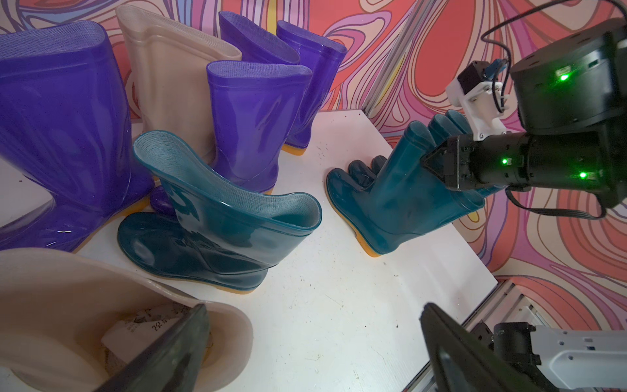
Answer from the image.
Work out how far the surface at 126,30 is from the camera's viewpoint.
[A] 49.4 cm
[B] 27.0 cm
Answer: B
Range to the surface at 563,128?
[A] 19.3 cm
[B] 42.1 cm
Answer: A
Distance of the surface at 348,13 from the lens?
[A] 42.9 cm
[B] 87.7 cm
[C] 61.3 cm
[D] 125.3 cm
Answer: C
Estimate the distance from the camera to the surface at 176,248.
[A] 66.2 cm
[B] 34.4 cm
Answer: B
